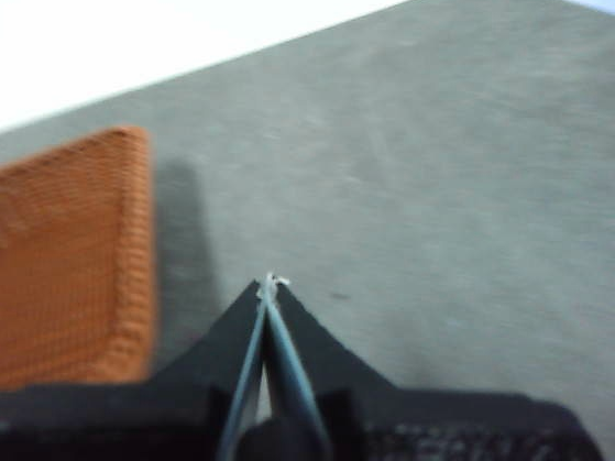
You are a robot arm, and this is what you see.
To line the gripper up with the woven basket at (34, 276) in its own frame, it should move 0.173 m left and 0.115 m down.
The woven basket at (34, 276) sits 0.291 m from the gripper's fingertips.
